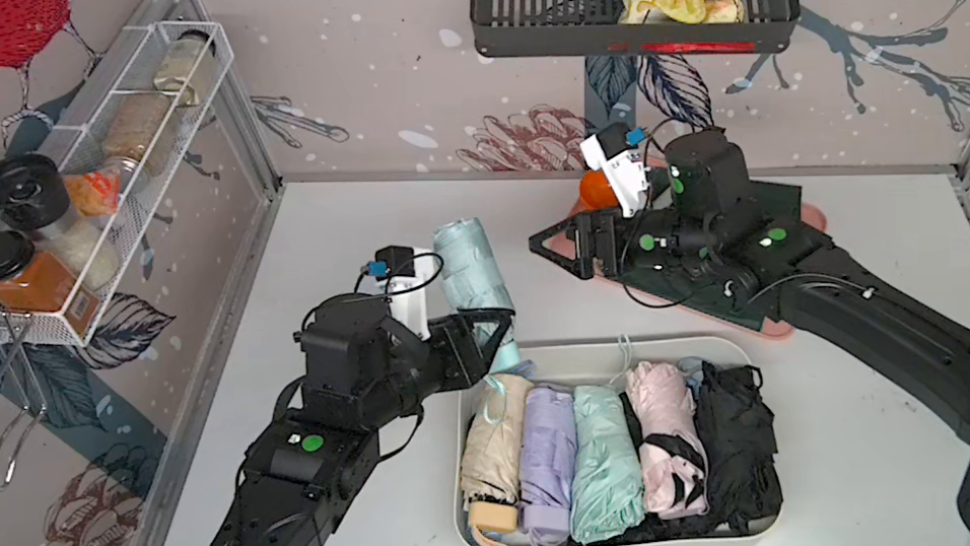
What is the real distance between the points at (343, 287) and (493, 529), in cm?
45.0
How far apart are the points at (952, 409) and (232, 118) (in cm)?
107.5
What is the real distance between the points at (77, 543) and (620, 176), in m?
0.727
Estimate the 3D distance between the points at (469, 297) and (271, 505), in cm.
27.8
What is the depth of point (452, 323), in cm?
68.1
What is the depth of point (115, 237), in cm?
69.8
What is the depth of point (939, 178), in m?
1.235
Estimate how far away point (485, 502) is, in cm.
80.9
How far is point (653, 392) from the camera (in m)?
0.858
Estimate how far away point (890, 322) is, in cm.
54.8
